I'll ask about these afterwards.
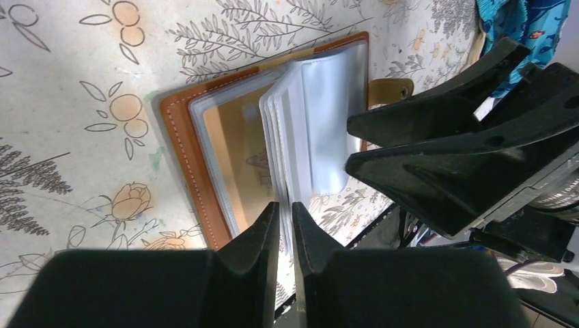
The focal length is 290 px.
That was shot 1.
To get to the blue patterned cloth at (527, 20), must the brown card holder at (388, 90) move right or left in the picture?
Right
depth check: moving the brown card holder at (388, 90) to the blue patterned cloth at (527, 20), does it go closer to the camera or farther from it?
Farther
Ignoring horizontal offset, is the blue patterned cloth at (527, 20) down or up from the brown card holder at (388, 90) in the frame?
Up
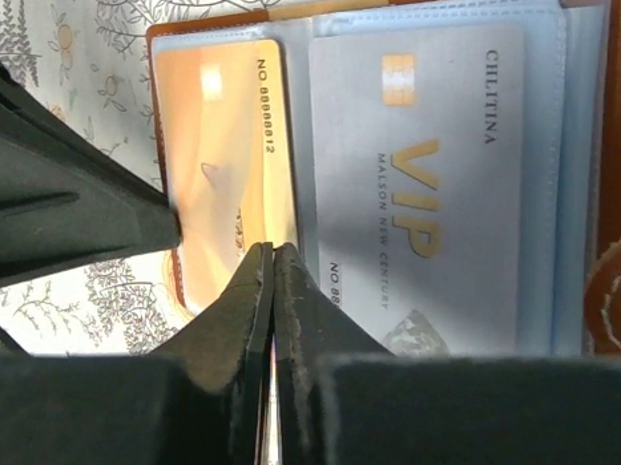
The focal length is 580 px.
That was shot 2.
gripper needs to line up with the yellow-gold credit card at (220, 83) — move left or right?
Left
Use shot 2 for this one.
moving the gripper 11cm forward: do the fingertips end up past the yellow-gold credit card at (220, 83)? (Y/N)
Y
